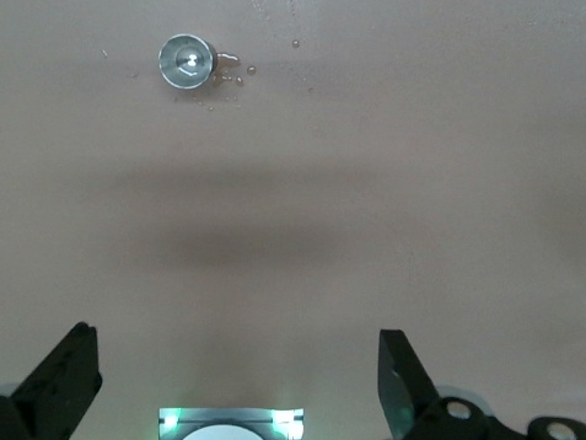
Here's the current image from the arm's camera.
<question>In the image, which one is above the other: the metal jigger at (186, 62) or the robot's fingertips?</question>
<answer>the metal jigger at (186, 62)</answer>
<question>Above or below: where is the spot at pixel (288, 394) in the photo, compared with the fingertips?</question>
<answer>below</answer>
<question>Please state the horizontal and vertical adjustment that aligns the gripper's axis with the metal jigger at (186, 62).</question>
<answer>6.6 cm left / 12.3 cm up</answer>
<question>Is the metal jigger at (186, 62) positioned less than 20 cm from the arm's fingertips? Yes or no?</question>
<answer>no</answer>
